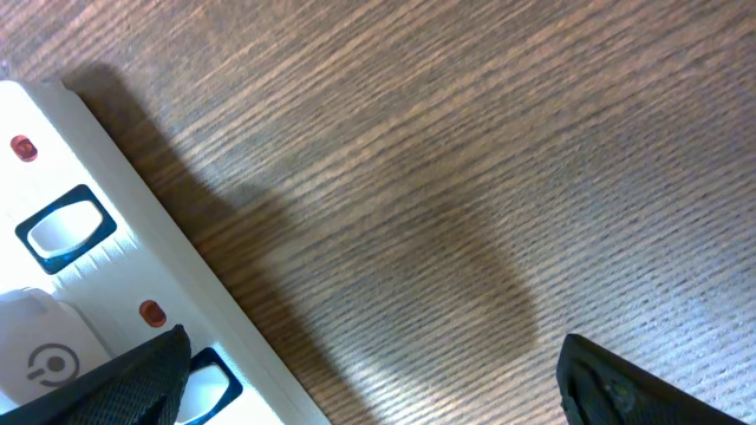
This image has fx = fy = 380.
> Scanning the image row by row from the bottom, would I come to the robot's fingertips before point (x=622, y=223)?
Yes
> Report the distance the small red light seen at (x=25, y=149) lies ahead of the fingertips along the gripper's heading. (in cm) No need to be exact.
2cm
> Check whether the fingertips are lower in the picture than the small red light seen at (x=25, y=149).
Yes
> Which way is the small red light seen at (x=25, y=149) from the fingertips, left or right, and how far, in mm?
Left: 90mm
